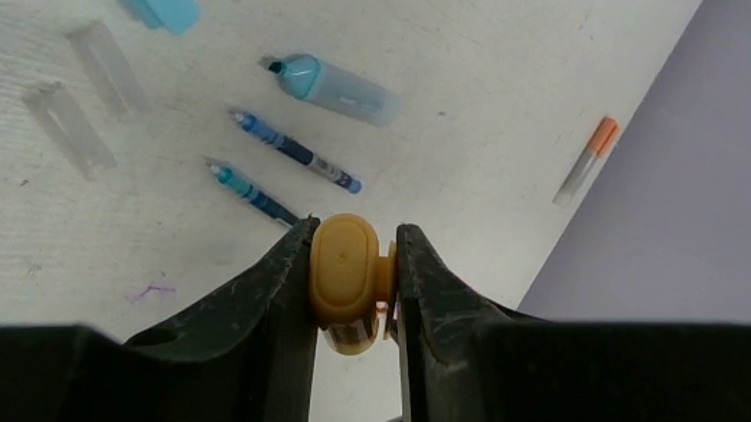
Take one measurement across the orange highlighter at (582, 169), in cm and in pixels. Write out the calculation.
Actual span ≈ 11.9 cm
Opposite edges: (561, 205), (614, 120)
Apparent span = √((614 − 561)² + (205 − 120)²) = 100 px
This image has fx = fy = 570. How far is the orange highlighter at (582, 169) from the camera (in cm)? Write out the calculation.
Depth = focal length × actual span ÷ apparent span = 570 × 11.9 ÷ 100 = 67.8 cm
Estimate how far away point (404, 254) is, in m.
0.118
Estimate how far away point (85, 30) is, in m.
0.213
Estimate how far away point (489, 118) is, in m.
0.465
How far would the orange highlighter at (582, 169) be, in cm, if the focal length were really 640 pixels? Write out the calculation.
Depth = focal length × actual span ÷ apparent span = 640 × 11.9 ÷ 100 = 76.2 cm
